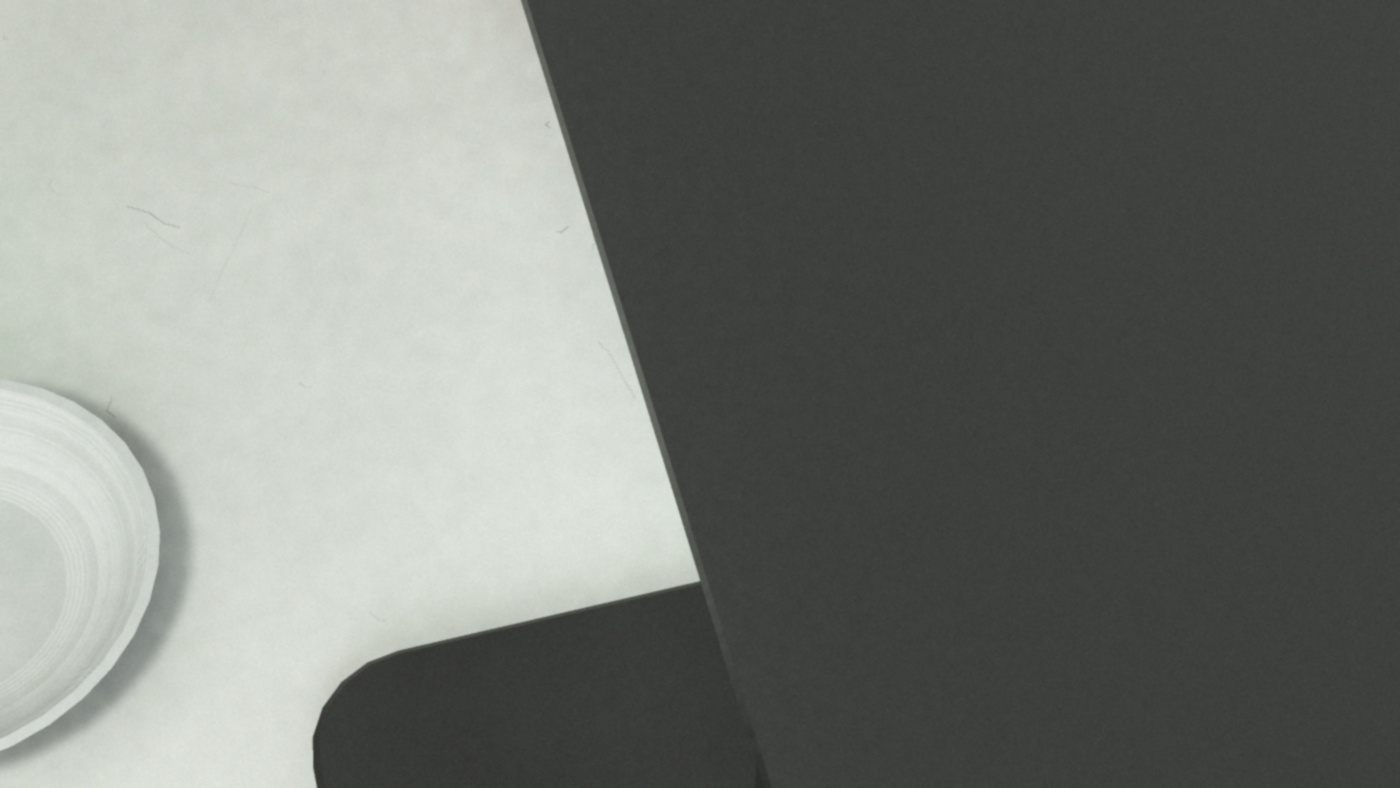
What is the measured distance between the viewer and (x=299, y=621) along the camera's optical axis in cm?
56.7

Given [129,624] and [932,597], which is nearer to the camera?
[932,597]

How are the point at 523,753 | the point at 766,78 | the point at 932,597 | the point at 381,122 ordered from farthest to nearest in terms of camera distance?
the point at 381,122, the point at 523,753, the point at 766,78, the point at 932,597

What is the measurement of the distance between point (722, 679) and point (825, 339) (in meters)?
0.290

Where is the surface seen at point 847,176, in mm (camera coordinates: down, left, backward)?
(-23, -16, -242)

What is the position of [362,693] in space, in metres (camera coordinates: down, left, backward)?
(0.072, 0.081, -0.545)

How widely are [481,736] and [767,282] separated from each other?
26.9 centimetres

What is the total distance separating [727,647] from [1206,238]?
258 mm

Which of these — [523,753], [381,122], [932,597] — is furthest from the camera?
[381,122]

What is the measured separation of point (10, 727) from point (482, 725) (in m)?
0.111

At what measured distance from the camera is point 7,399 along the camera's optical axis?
581 millimetres

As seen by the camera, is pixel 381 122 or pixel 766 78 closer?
pixel 766 78

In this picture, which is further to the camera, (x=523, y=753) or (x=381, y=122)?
(x=381, y=122)

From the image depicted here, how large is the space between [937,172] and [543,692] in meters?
0.355

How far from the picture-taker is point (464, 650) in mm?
552

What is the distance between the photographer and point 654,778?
21.03 inches

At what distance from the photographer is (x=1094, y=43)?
16.3 cm

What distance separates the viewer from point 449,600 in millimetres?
571

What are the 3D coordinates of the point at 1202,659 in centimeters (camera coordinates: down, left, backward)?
(2.0, -3.7, -16.8)

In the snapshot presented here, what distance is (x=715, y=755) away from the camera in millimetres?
538

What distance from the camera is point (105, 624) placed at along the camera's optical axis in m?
0.554

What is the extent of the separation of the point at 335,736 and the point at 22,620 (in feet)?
0.290

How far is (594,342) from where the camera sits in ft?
2.021
